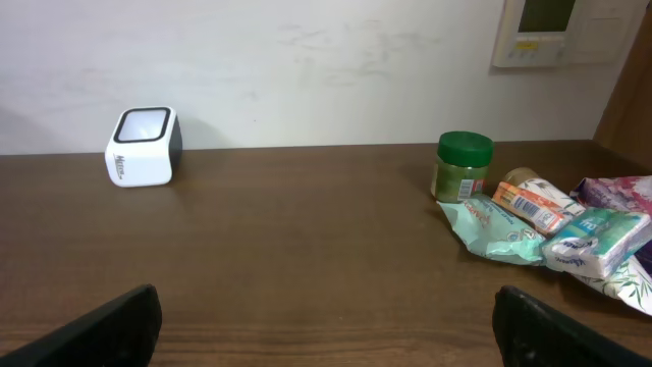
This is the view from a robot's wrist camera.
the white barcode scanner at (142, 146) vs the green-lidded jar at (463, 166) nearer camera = green-lidded jar
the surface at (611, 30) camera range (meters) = 0.550
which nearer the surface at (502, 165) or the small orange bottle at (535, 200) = small orange bottle at (535, 200)
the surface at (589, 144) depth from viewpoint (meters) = 0.627
